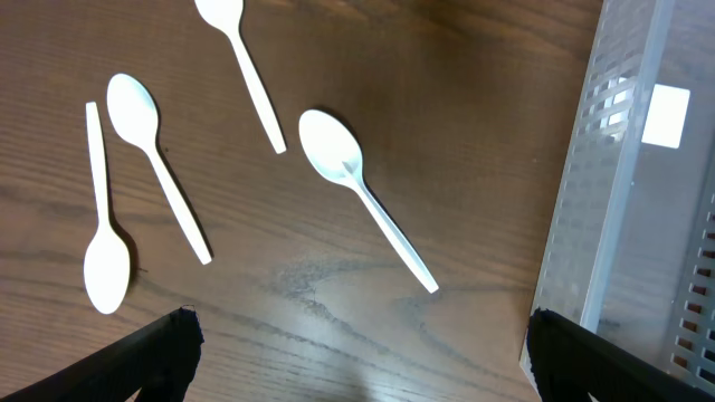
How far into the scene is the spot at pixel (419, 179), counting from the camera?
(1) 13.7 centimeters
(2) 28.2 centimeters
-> (2)
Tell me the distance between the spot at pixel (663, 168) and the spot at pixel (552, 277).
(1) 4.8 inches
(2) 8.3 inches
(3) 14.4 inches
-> (1)
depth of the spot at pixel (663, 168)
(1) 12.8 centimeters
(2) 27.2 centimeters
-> (2)
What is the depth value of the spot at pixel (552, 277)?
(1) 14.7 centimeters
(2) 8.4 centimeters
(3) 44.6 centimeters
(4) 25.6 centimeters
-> (4)
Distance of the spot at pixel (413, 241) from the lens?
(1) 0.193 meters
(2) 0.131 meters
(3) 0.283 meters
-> (3)
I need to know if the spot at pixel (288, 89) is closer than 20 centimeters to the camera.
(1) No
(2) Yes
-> (1)
